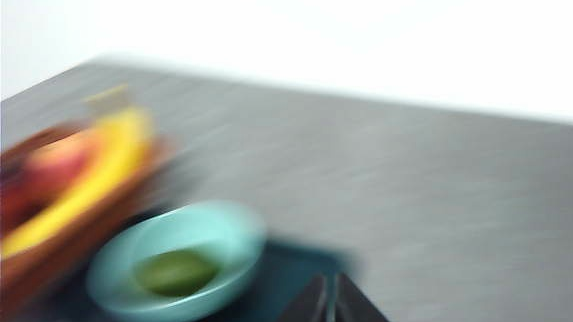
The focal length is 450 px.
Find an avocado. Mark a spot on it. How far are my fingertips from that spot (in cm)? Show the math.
Where the fingertips would meet: pixel (331, 288), depth: about 12.3 cm
Avocado: pixel (177, 271), depth: about 38.5 cm
Forward = object depth - fingertip depth = 38.5 - 12.3 = 26.2 cm
Right of the fingertips: about -12.9 cm
Down from the fingertips: about 4.8 cm
Total distance = sqrt(forward^2 + right^2 + down^2) = sqrt(26.2^2 + (-12.9)^2 + 4.8^2) = 29.6 cm
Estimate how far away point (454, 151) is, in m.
0.615
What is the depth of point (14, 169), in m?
0.499
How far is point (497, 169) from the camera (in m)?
0.577
